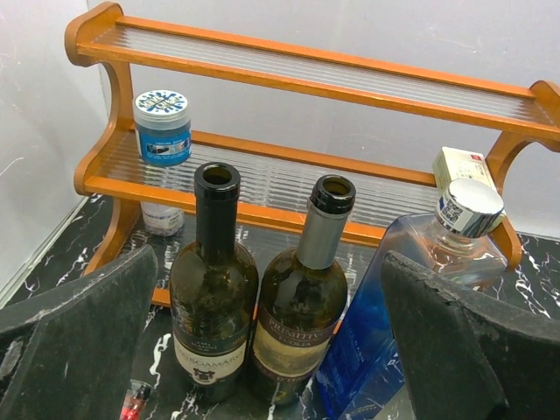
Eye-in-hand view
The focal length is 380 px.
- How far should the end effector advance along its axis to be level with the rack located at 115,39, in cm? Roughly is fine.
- 29 centimetres
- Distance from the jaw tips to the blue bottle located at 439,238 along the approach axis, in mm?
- 58 millimetres
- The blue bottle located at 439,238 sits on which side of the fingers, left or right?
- right
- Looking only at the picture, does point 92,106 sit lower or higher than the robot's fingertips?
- higher
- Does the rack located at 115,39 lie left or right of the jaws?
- left
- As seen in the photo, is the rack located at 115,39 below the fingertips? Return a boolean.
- false
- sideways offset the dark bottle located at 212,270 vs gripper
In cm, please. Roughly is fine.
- left: 4 centimetres
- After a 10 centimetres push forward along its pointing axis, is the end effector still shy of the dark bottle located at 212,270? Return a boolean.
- false
